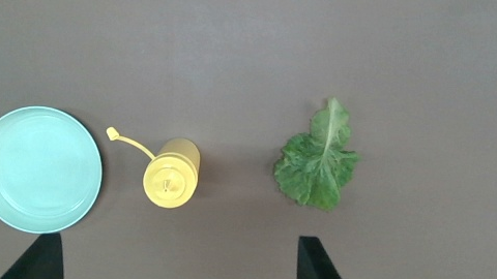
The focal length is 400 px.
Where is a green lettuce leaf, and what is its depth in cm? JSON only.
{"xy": [315, 166], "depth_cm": 60.7}
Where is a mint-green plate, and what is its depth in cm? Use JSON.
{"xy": [38, 166], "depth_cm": 63.1}
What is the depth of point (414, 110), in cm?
61.8
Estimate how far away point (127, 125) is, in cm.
63.2
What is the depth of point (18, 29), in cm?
63.1
